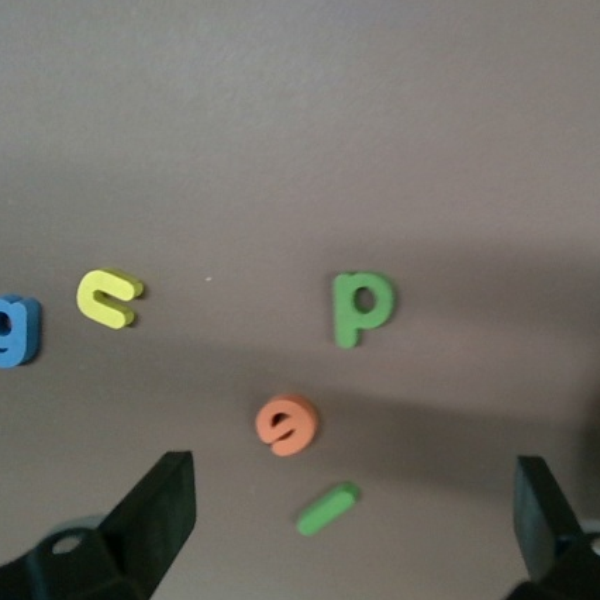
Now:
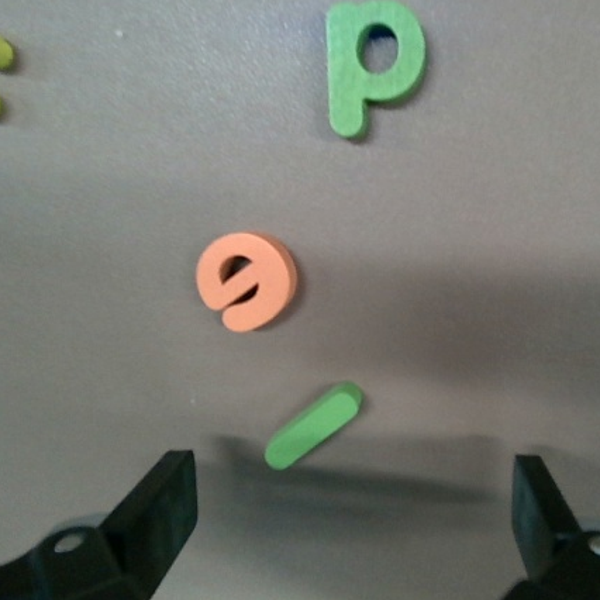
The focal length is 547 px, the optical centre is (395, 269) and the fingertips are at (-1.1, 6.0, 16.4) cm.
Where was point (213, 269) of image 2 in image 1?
[266, 420]
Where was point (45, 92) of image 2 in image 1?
[163, 310]
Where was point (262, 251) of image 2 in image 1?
[297, 410]
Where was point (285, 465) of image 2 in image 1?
[310, 532]
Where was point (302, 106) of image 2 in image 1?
[318, 329]
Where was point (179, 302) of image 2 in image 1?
[243, 438]
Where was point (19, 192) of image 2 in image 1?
[145, 366]
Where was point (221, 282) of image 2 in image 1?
[271, 427]
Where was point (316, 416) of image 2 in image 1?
[329, 504]
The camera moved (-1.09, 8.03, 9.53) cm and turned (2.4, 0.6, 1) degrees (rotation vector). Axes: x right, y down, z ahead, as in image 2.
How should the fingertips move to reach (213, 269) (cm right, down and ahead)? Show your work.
In image 1: (266, 420)
Lens distortion: small
Corrected for the turn = (266, 420) rotated by (-2.4, -0.6, -1) degrees = (261, 448)
Disparity in y = 448 - 269 = 179 px
Pixels from centre = 448 - 269 = 179 px
Depth = (focal length * move down - pixels from centre * move ahead) / disparity = (547 * 8.03 - 179 * 9.53) / 179 = (4392.41 - 1705.87) / 179 = 2686.54 / 179 = 15.0 cm
Right of the camera = (x - centre x) * depth / focal length = (213 - 395) * 15.0 / 547 = -5.0 cm
Down from the camera = (y - centre y) * depth / focal length = (269 - 269) * 15.0 / 547 = 0.0 cm
Offset = (right, down, depth) - fingertips = (-5.0, 0.0, 15.0) - (-1.1, 6.0, 16.4) = (-3.9, -6.0, -1.4) cm
Would the fingertips close on that exact spot? no
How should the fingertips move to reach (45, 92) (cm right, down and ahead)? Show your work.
In image 1: (163, 310)
Lens distortion: small
Corrected for the turn = (163, 310) rotated by (-2.4, -0.6, -1) degrees = (156, 338)
Disparity in y = 338 - 92 = 246 px
Pixels from centre = 338 - 269 = 69 px
Depth = (focal length * move down - pixels from centre * move ahead) / disparity = (547 * 8.03 - 69 * 9.53) / 246 = (4392.41 - 657.57) / 246 = 3734.84 / 246 = 15.2 cm
Right of the camera = (x - centre x) * depth / focal length = (45 - 395) * 15.2 / 547 = -9.7 cm
Down from the camera = (y - centre y) * depth / focal length = (92 - 269) * 15.2 / 547 = -4.9 cm
Offset = (right, down, depth) - fingertips = (-9.7, -4.9, 15.2) - (-1.1, 6.0, 16.4) = (-8.6, -10.9, -1.2) cm
Would the fingertips close on that exact spot? no
